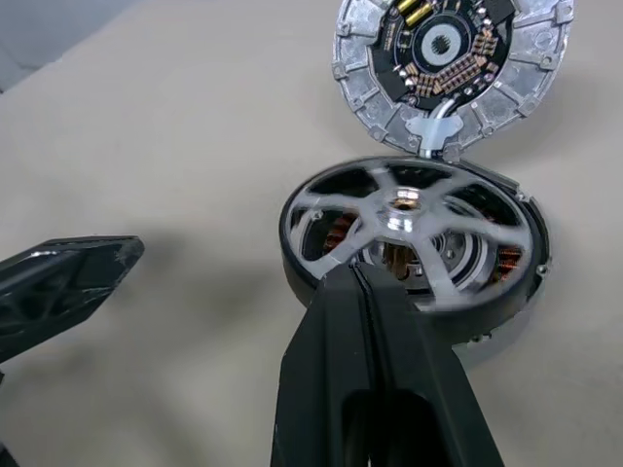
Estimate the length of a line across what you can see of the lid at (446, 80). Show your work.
Actual size ≈ 8.5 cm
Edges: (337, 80), (552, 80)
Size in the image = 552 - 337 = 215 px
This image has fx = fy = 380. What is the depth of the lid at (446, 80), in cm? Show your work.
Distance = focal length * actual size / size in the image = 380 * 8.5 / 215 = 15.0 cm
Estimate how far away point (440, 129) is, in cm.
16.3
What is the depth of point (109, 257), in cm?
13.6
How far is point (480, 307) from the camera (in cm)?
10.7
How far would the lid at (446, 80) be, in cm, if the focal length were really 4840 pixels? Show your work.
Distance = focal length * actual size / size in the image = 4840 * 8.5 / 215 = 191.3 cm
